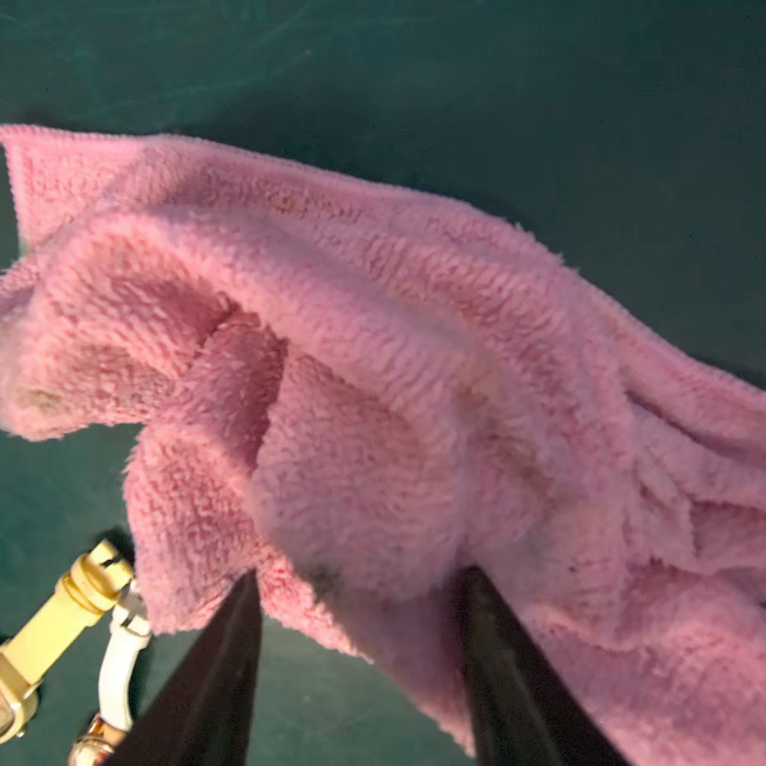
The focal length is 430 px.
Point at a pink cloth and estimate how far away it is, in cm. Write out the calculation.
Position in the image: (563, 445)
Edge pixels: (369, 658), (529, 235)
Size in pixels = sqrt((529 - 369)^2 + (658 - 235)^2) = 452 px
Actual size ≈ 8.9 cm
Depth = focal length * actual size / size in pixels = 430 * 8.9 / 452 = 8.5 cm
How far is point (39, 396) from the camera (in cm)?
9.9
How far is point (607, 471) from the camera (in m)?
0.089
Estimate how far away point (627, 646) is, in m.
0.095
